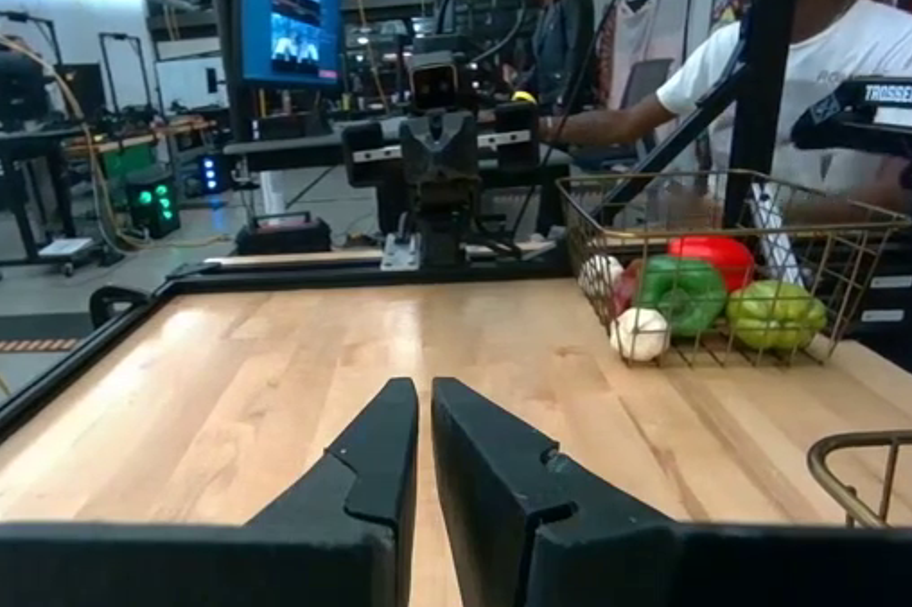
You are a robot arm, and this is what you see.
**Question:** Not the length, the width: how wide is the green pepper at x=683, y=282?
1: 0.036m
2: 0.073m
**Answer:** 2

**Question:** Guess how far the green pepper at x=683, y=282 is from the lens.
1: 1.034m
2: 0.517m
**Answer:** 2

